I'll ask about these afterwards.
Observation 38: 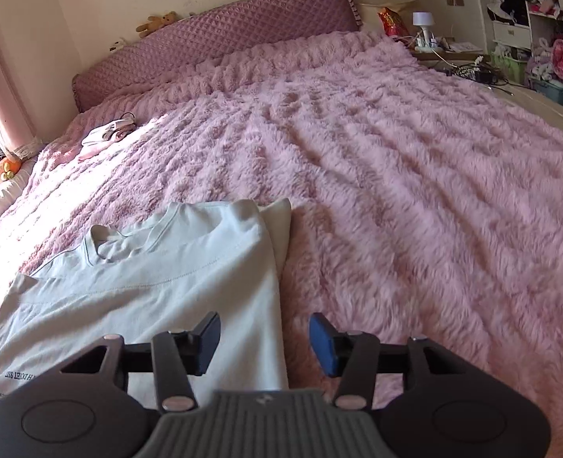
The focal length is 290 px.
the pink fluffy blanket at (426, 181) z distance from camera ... 304mm
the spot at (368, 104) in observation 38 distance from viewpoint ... 590mm
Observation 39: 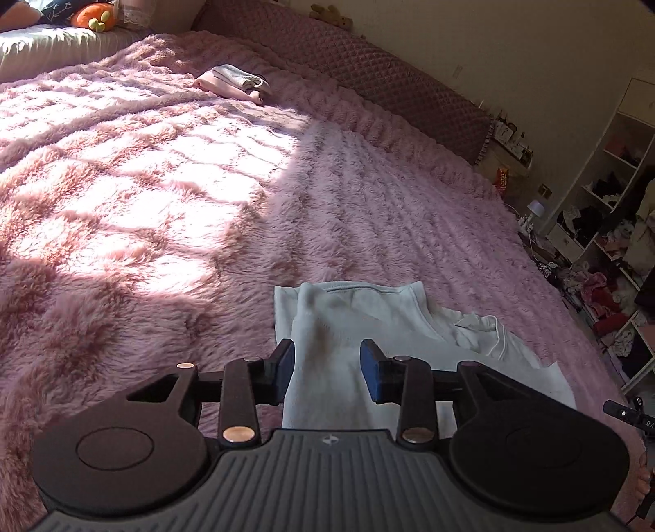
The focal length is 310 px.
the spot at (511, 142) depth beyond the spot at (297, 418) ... 1606mm
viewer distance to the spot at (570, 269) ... 1996mm
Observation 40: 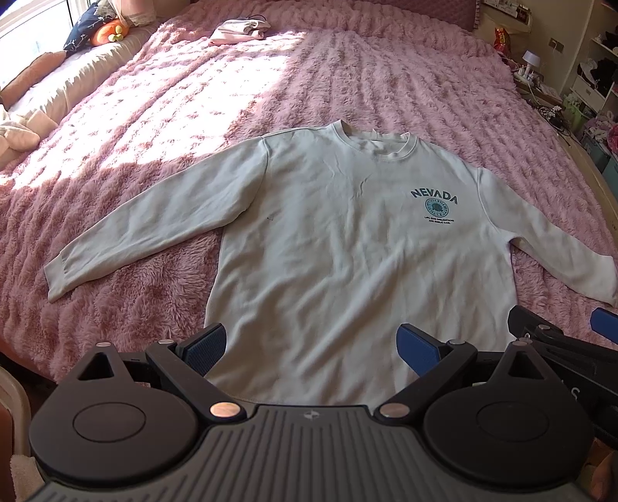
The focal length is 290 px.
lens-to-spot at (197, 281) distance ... 399mm
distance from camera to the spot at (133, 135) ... 583mm
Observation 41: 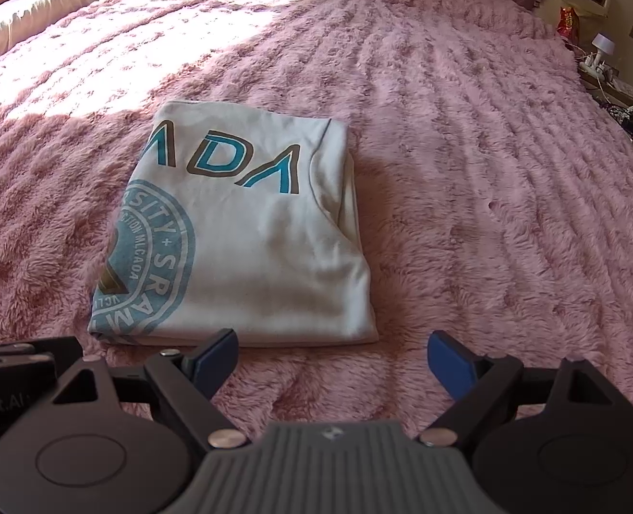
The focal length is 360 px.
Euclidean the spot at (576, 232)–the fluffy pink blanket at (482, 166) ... 171mm
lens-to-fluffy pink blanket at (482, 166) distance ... 481mm
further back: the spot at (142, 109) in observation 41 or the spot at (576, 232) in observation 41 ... The spot at (142, 109) in observation 41
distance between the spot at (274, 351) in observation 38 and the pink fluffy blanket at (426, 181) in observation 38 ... 247mm
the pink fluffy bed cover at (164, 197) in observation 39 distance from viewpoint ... 305mm
